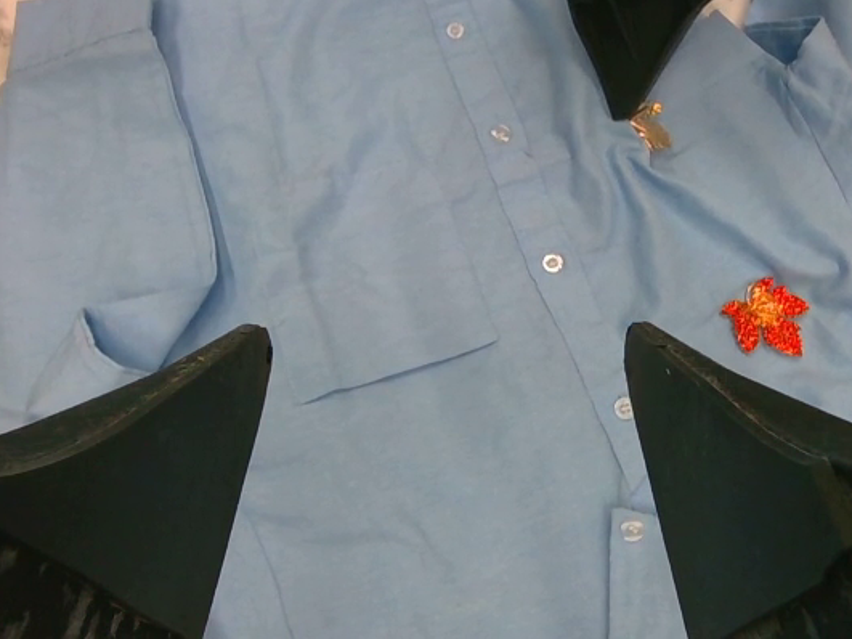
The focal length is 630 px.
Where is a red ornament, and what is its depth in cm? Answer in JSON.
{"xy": [770, 305], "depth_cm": 35.6}
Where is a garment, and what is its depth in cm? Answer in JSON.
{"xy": [302, 109], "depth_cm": 39.2}
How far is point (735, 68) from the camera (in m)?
0.40
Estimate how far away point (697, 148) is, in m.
0.39
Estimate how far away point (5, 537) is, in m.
0.07
